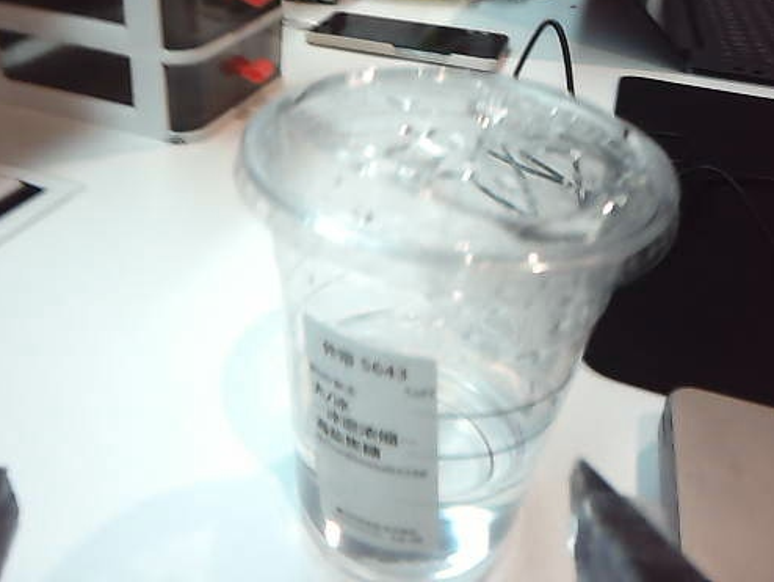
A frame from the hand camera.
Input: Which of the laptop or the coffee cup sits with a smaller gap to the image's lower border?
Output: The laptop
Input: Suppose a depth sensor's output is colored so far things are bright and near things are dark. Which of the coffee cup or the laptop shows up darker?
Output: The coffee cup
Input: To crop the laptop out of the photo while keeping the coffee cup, which edge should you trim from: top or bottom?
Output: Bottom
Input: Would lifting the laptop straight up in the picture leave it on the right side of the image?
Output: Yes
Input: If the image were flipped left-to-right, on which side of the coffee cup would the laptop be, left or right?
Output: Left
